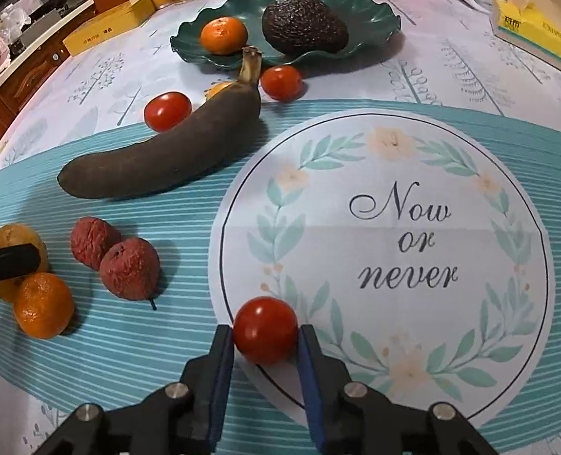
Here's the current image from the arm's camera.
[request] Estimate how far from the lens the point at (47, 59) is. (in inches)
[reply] 37.3 inches
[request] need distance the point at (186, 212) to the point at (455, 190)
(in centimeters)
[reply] 15.9 centimeters
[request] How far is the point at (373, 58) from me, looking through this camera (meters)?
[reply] 0.233 meters
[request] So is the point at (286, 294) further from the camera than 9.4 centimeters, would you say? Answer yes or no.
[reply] yes
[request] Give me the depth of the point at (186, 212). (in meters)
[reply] 0.168 meters
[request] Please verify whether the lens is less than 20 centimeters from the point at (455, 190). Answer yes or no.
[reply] yes
